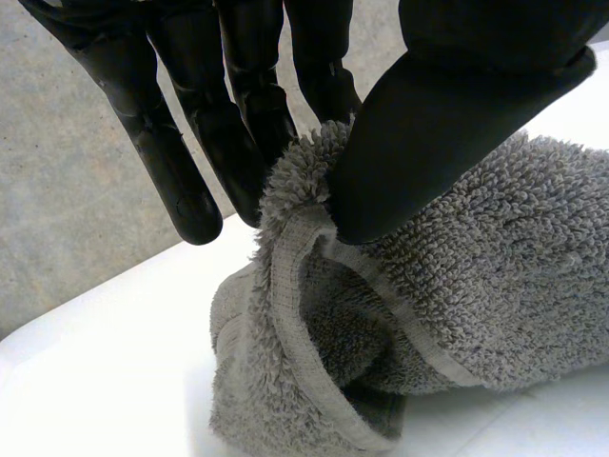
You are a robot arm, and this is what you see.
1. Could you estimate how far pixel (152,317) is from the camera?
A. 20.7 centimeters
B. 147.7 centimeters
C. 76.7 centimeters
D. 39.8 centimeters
D.
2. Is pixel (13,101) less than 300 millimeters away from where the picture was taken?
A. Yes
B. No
B.
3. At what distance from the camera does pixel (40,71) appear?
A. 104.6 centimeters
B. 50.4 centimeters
B.
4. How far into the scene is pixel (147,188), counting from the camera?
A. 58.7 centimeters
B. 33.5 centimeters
A.
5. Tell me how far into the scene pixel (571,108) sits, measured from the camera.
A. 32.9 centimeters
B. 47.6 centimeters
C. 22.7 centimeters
B.
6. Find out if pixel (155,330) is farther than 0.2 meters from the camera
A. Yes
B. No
A.
